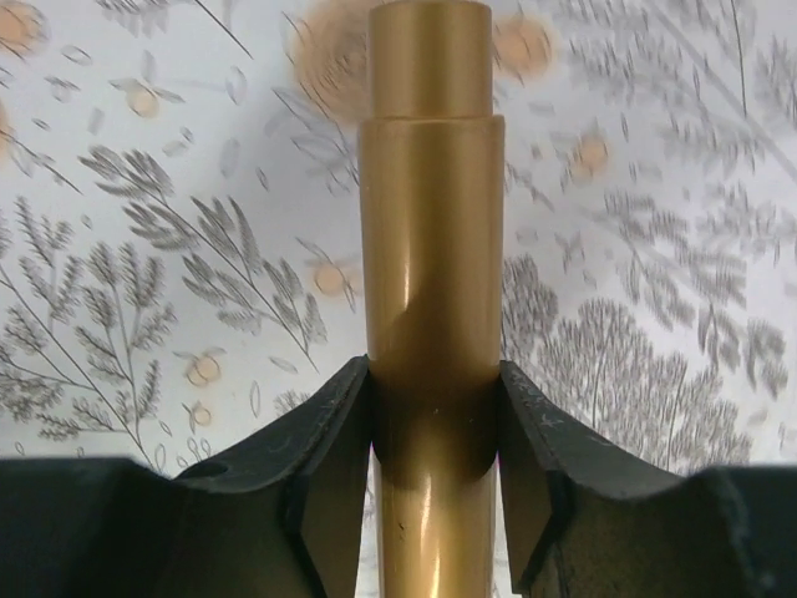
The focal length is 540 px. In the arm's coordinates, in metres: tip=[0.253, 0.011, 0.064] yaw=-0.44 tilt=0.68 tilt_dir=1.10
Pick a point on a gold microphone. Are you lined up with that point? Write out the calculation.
Gold microphone: at (432, 249)
Spot straight below the gripper: (434, 372)
Offset right in the picture ≈ 0.000 m
Offset up in the picture ≈ 0.036 m
Picture right, in the arm's axes = (cos(yaw), sin(yaw)) = (cos(-0.44), sin(-0.44)) = (0.905, -0.426)
Picture up, in the arm's axes = (-sin(yaw), cos(yaw)) = (0.426, 0.905)
Move = offset right × picture right + offset up × picture up = 0.000 × (0.905, -0.426) + 0.036 × (0.426, 0.905) = (0.015, 0.033) m
Target = tip + move = (0.253, 0.011) + (0.015, 0.033) = (0.268, 0.044) m
Distance to move = √(0.015² + 0.033²) = 0.036 m
Lined up (within 0.02 m)? 0.036 ≥ 0.02, so no
